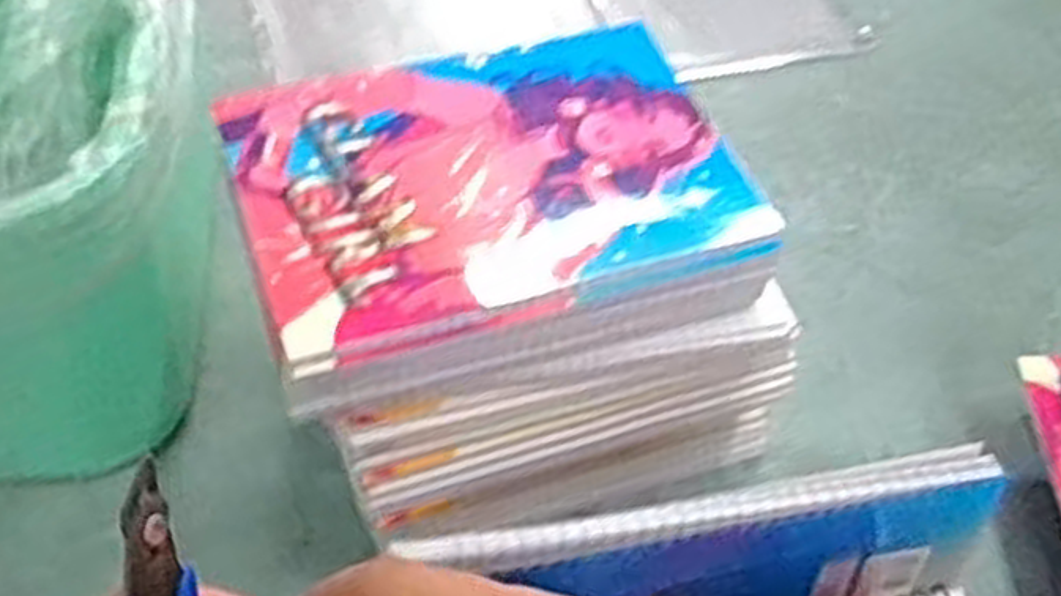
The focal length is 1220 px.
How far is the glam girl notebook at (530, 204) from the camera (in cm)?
49.5
